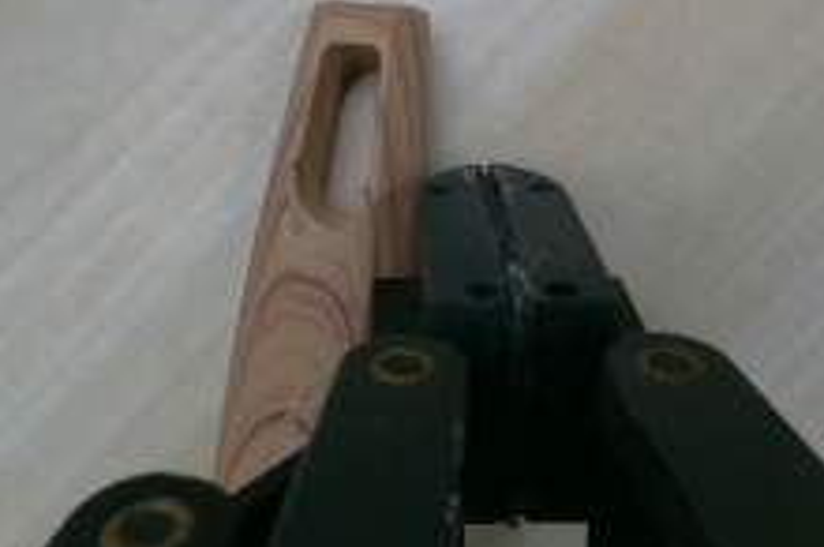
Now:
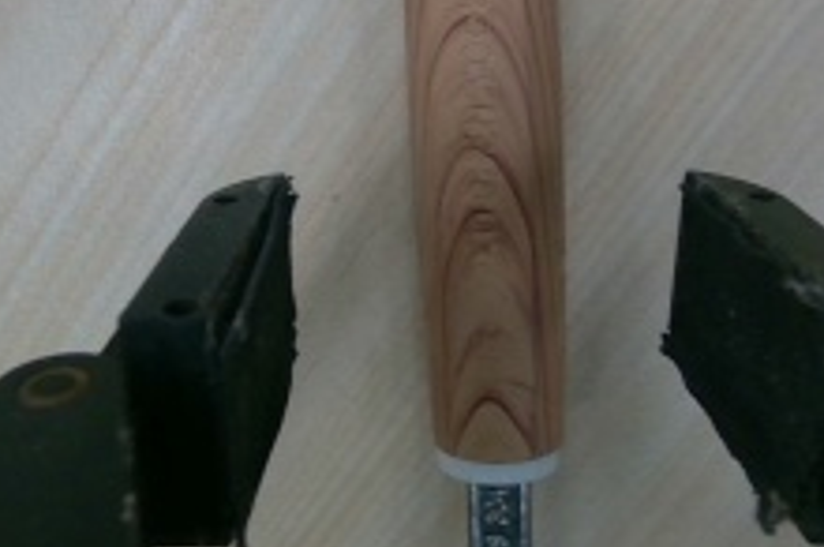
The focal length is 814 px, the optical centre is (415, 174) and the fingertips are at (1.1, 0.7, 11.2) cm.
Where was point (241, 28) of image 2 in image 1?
[35, 340]
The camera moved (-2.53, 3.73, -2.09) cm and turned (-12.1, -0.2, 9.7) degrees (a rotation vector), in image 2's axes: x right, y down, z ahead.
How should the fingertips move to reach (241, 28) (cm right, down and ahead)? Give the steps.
In image 1: (35, 340)
Lens distortion: small
With the camera's turn undone = (35, 340) rotated by (12.1, 0.2, -9.7) degrees = (67, 226)
Parallax in y = 226 - 28 = 198 px
Pixels from centre = 226 - 174 = 52 px
Depth = (focal length * move down - pixels from centre * move ahead) / parallax = (814 * 3.73 - 52 * (-2.09)) / 198 = (3036.22 - (-108.68)) / 198 = 3144.9 / 198 = 15.9 cm
Right of the camera = (x - centre x) * depth / focal length = (241 - 415) * 15.9 / 814 = -3.4 cm
Down from the camera = (y - centre y) * depth / focal length = (28 - 174) * 15.9 / 814 = -2.9 cm
From the fingertips = (right, down, depth) - fingertips = (-3.4, -2.9, 15.9) - (1.1, 0.7, 11.2) = (-4.5, -3.6, 4.7) cm
Between the fingers? no
